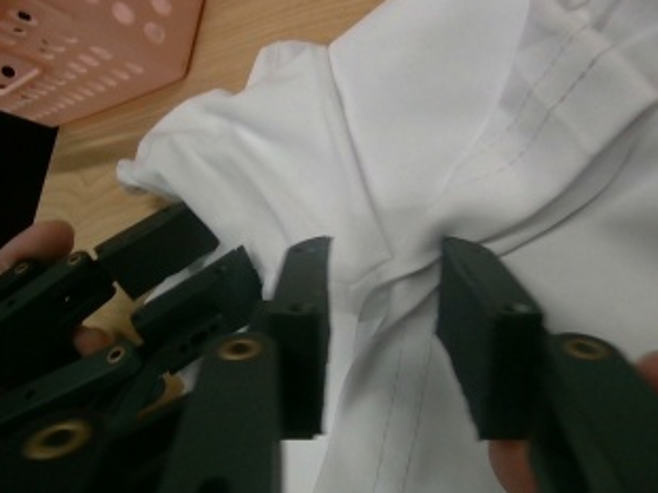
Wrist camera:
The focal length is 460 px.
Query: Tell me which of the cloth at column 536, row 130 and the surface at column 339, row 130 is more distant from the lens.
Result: The surface at column 339, row 130.
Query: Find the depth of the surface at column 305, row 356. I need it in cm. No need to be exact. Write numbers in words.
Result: Seven centimetres.
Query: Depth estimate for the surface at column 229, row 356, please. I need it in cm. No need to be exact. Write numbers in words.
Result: Seven centimetres.
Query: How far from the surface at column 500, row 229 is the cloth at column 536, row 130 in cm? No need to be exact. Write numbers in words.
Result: Two centimetres.
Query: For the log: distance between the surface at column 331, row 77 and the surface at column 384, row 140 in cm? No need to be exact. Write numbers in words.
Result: Four centimetres.
